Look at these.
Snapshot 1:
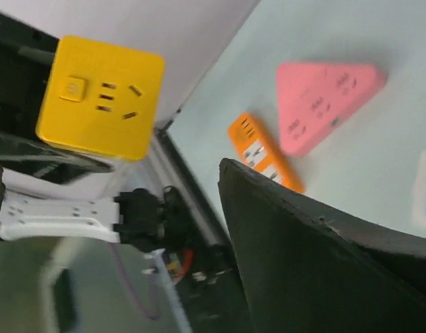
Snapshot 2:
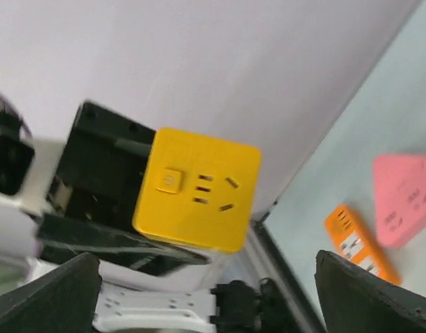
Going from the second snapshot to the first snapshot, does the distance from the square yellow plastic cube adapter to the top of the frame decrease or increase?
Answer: decrease
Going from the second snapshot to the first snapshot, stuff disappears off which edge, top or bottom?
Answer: top
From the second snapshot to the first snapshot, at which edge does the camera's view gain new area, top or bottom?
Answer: bottom
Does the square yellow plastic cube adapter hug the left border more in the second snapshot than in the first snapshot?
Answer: no
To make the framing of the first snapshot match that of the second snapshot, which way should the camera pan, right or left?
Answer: left
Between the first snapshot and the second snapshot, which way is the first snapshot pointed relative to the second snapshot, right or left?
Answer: right
